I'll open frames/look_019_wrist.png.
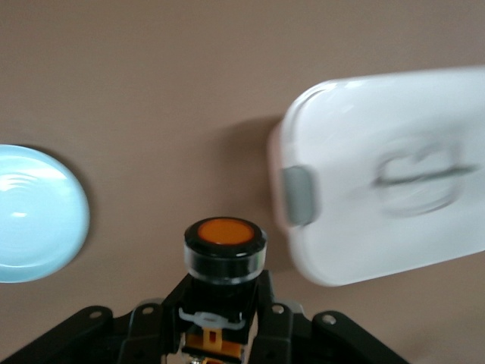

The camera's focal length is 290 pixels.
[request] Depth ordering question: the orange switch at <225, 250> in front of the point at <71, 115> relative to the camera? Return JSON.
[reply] {"result": true}
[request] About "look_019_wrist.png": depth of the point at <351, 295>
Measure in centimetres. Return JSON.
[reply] {"result_cm": 52.9}
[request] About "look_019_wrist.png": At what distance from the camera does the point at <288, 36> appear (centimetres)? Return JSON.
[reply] {"result_cm": 44.9}
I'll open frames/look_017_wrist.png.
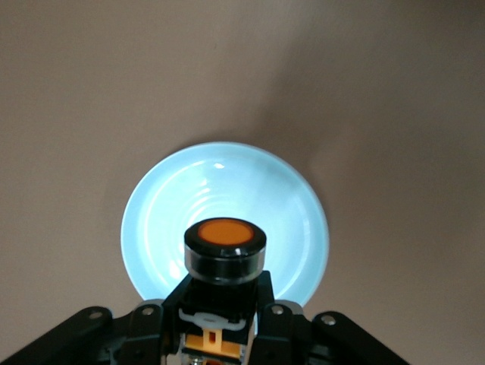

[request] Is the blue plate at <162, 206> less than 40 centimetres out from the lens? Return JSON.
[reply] {"result": true}
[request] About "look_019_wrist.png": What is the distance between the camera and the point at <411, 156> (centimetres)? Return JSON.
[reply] {"result_cm": 34.4}
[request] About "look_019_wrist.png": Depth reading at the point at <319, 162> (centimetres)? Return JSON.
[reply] {"result_cm": 31.7}
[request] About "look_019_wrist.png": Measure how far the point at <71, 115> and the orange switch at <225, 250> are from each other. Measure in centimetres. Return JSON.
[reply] {"result_cm": 38.3}
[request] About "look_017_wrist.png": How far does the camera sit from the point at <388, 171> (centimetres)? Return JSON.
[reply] {"result_cm": 26.3}
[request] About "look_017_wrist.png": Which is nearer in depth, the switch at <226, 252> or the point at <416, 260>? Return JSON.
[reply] {"result": "switch at <226, 252>"}
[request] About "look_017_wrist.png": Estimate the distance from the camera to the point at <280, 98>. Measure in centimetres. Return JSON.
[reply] {"result_cm": 25.4}
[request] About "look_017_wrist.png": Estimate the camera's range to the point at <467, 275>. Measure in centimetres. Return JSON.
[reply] {"result_cm": 28.0}
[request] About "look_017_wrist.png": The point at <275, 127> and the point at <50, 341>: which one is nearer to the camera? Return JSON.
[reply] {"result": "point at <50, 341>"}
